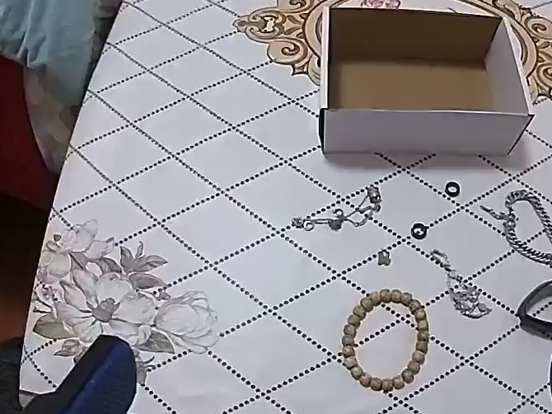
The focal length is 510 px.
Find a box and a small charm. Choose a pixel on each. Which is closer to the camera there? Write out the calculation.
Box: pixel (411, 79), depth ≈ 49.8 cm
Small charm: pixel (461, 292), depth ≈ 40.7 cm
Compare the depths: 40.7 < 49.8
Answer: small charm
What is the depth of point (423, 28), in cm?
47.7
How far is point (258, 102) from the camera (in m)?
0.483
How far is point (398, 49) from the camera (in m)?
0.501
